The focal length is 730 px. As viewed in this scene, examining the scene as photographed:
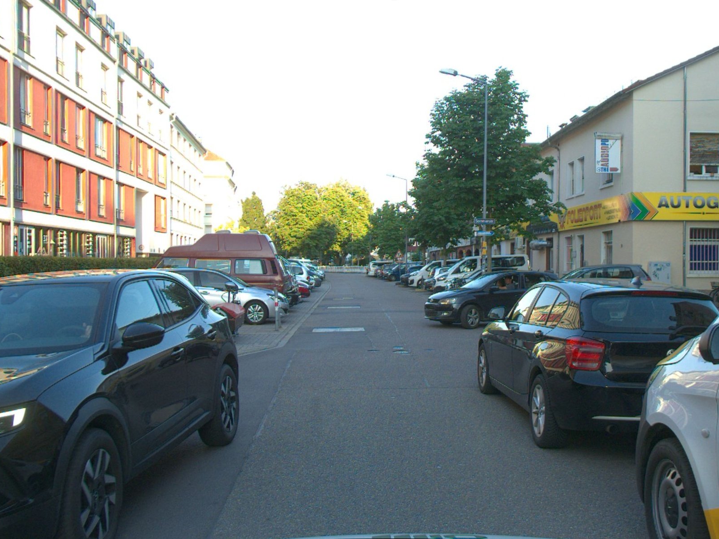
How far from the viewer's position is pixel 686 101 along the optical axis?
27.4 metres

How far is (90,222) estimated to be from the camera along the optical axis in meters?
44.1

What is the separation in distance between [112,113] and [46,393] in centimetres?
4733

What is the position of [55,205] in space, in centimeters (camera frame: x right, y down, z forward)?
(-1596, -321, 3896)

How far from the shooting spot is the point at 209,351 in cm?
607

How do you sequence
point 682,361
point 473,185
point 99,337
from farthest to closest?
point 473,185
point 99,337
point 682,361

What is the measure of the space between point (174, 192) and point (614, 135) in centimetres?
4575

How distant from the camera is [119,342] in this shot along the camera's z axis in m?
4.68

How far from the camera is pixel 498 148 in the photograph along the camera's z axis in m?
29.5

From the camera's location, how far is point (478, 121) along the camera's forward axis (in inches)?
1217

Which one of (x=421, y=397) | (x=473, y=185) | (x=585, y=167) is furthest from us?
(x=585, y=167)

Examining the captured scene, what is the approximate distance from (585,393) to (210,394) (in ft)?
9.83

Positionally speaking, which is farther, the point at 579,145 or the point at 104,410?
the point at 579,145

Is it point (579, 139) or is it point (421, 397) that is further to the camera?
point (579, 139)

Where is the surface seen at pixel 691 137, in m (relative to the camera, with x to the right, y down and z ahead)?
(12.92, -4.91, 27.65)

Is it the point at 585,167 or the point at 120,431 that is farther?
the point at 585,167

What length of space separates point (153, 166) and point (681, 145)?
4196 centimetres

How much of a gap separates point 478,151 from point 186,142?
48898 millimetres

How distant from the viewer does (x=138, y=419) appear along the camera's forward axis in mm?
4478

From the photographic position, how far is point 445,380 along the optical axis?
387 inches

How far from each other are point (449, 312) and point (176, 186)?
2066 inches

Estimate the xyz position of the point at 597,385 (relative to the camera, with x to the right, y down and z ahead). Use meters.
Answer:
(1.87, 0.86, 5.62)

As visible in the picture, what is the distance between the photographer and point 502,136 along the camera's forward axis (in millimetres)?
29122
